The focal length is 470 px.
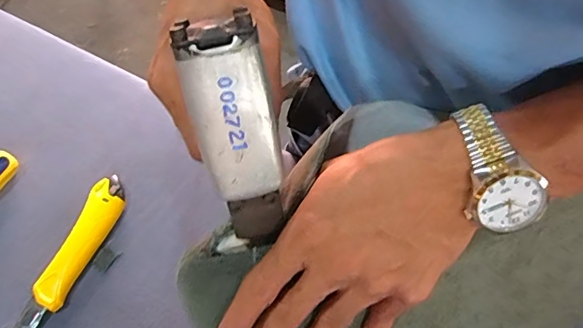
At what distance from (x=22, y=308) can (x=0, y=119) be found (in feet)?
0.788

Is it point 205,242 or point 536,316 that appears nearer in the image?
point 205,242

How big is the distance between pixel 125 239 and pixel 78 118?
0.601 ft

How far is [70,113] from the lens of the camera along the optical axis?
562 mm

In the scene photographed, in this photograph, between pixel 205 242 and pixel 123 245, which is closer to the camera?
pixel 205 242

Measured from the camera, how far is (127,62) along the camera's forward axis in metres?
1.600

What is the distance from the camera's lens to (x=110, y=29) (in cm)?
168.5

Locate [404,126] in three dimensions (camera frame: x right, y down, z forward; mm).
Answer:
(73, -25, 310)

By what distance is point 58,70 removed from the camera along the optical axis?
599 mm

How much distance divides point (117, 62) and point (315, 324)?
1.528 metres

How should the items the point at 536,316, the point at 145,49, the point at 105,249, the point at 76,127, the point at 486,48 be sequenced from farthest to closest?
1. the point at 145,49
2. the point at 76,127
3. the point at 105,249
4. the point at 536,316
5. the point at 486,48

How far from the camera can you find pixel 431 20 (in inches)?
9.69

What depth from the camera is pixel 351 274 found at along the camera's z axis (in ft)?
0.828

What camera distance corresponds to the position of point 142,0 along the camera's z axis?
175.6cm

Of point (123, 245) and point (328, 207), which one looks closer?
point (328, 207)

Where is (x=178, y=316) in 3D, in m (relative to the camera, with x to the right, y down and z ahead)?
(-0.103, 0.137, 0.424)

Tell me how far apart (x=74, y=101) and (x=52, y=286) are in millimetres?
246

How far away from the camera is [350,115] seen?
0.303 metres

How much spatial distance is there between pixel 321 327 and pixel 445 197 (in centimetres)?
11.4

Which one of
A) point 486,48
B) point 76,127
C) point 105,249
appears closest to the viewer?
point 486,48

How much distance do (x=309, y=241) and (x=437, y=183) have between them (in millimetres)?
72

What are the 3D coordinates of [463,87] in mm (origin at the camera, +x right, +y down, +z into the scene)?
(101, -45, 280)

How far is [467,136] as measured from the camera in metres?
0.235
